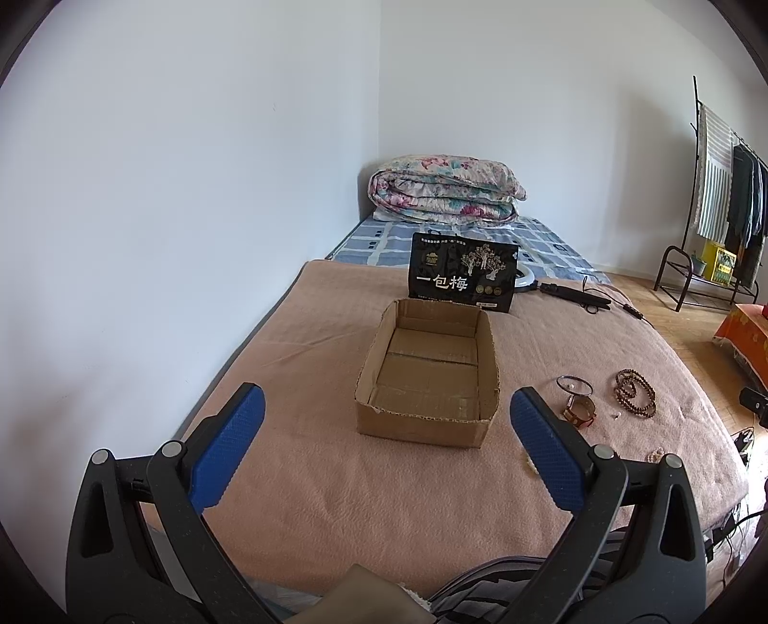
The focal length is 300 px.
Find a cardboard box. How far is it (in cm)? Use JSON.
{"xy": [427, 384], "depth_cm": 43.6}
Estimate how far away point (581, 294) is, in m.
0.668
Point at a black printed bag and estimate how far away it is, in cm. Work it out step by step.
Position in the image: (460, 269)
Opposite edges: (409, 263), (514, 279)
Span in the image = sqrt((514 - 409)^2 + (279 - 263)^2) = 106 px
Actual span: about 23.5 cm
Distance from the camera = focal length * actual span / span in the image = 300 * 23.5 / 106 = 66.5 cm
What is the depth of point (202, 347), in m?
0.414
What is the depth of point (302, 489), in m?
0.284
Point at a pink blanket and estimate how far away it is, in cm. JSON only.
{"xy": [318, 497], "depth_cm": 27.8}
